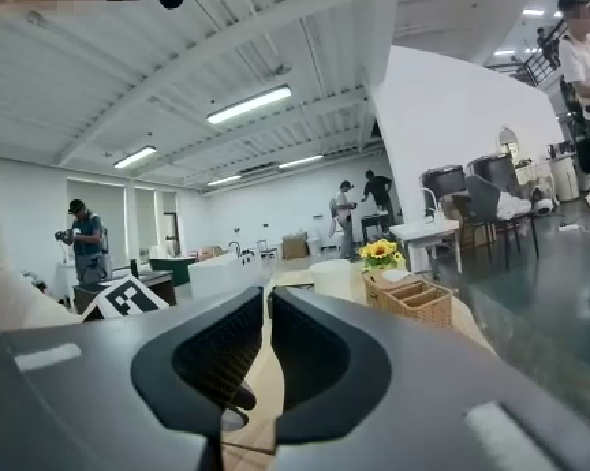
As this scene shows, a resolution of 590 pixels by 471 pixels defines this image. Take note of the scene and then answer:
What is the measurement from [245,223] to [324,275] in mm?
4964

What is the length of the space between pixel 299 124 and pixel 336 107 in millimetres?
963

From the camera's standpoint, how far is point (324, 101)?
9.479 ft

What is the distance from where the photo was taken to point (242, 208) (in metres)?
5.10

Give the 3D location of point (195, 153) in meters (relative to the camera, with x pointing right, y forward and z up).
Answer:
(-2.037, 3.689, 1.635)

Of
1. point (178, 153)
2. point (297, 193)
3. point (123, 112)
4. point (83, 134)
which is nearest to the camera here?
point (123, 112)

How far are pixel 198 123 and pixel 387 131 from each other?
117.20 inches

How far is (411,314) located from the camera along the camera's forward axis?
45.2 cm

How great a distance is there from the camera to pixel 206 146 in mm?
3559

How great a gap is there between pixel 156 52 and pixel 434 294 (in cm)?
266.9

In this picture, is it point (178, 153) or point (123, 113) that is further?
point (178, 153)

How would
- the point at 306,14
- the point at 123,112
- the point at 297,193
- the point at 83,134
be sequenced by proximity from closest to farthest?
the point at 306,14 → the point at 123,112 → the point at 83,134 → the point at 297,193

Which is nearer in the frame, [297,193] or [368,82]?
[368,82]

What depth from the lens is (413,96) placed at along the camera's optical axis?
2488mm

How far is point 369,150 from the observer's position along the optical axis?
4.68 m

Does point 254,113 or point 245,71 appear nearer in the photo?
point 245,71

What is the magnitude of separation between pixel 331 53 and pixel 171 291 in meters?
3.18

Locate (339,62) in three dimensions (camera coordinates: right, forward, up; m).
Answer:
(0.632, 2.013, 2.135)

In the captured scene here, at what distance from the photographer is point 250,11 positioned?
3.564 feet

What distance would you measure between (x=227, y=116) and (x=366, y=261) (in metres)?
2.45

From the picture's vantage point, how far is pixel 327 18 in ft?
4.28

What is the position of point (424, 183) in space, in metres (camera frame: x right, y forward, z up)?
(1.755, 2.529, 0.624)

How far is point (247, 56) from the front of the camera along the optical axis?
1.65m
